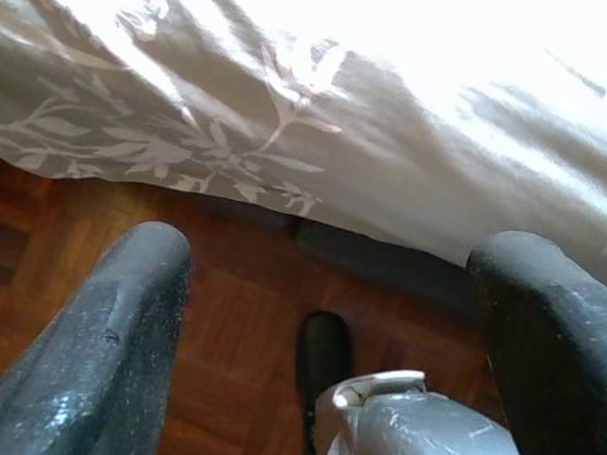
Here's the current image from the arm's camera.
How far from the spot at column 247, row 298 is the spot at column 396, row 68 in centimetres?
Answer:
48.9cm
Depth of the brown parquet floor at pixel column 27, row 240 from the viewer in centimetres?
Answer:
70.9cm
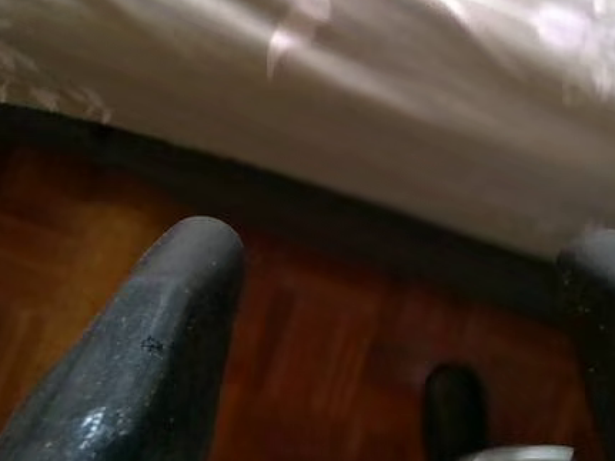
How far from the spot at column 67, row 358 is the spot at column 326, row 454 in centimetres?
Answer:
66.6cm
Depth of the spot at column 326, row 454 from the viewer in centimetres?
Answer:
68.1cm
